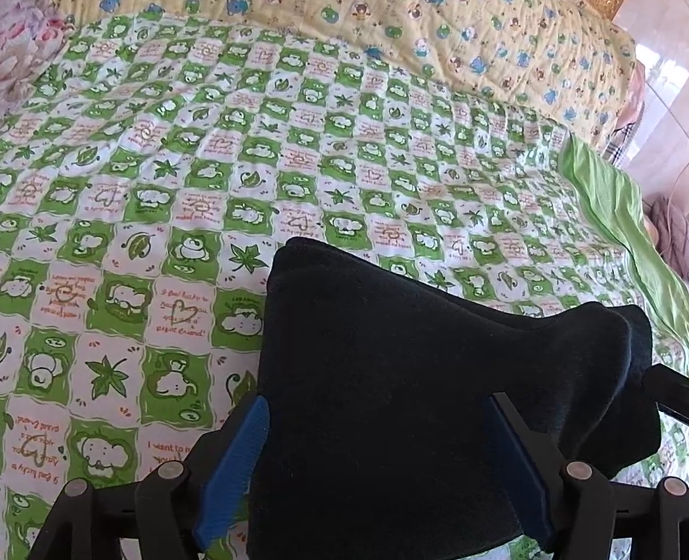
What's the as-the-crow-flies distance from the spot at pixel (257, 45) to the green-checked bedsheet at (160, 213)?
(A) 0.167 m
(B) 0.319 m
(B)
need distance the spot at pixel (250, 309) to the spot at pixel (190, 556)
(A) 0.184 m
(B) 0.375 m
(A)
Range to the spot at pixel (274, 11)?
(A) 0.102 m
(B) 0.165 m
(C) 0.266 m
(D) 0.431 m
(D)
What's the range from the camera to the spot at pixel (257, 45)?
(A) 0.171 m
(B) 0.415 m
(C) 0.267 m
(B)
How far is the spot at pixel (611, 462) from me, looking through this camera?
(A) 0.286 m
(B) 0.073 m
(C) 0.144 m
(C)
What's the 3D distance the spot at pixel (609, 150) to the spot at pixel (153, 201)?
(A) 1.799 m
(B) 0.567 m
(C) 1.010 m
(C)
